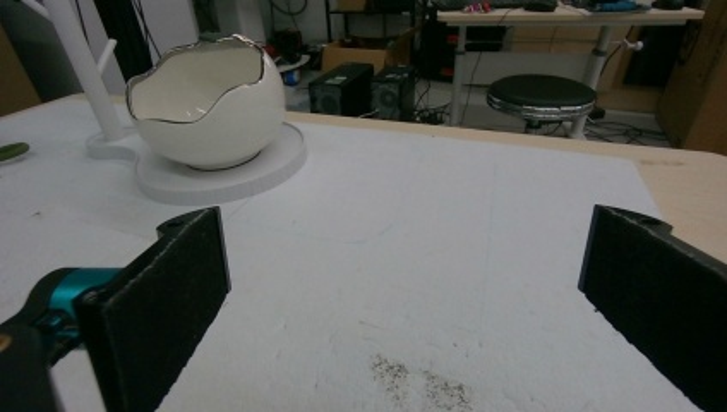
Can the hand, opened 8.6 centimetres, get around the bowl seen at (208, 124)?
no
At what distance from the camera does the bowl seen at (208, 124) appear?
29.4 centimetres
